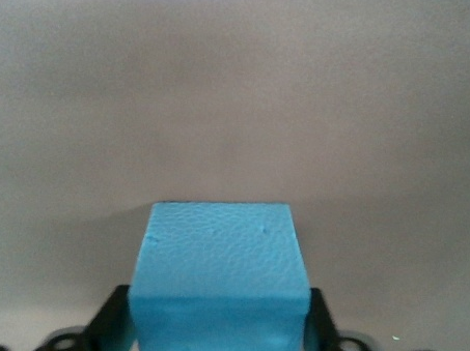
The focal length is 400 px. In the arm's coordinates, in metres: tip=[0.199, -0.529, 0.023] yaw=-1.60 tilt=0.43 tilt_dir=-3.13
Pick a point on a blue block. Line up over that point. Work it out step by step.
Blue block: at (219, 255)
Where the gripper would land: (218, 317)
Error right in the picture ≈ 0.003 m
Error up in the picture ≈ 0.037 m
Picture right, in the arm's axes = (cos(yaw), sin(yaw)) = (cos(-1.60), sin(-1.60)) = (-0.029, -1.000)
Picture up, in the arm's axes = (-sin(yaw), cos(yaw)) = (1.000, -0.029)
Move = error right * picture right + error up * picture up = 0.003 * (-0.029, -1.000) + 0.037 * (1.000, -0.029) = (0.037, -0.004) m
Target = tip + move = (0.199, -0.529) + (0.037, -0.004) = (0.236, -0.533) m
Distance to move = sqrt(0.037^2 + (-0.004)^2) = 0.037 m
Lined up already (within 0.02 m)? 0.037 >= 0.02, so no
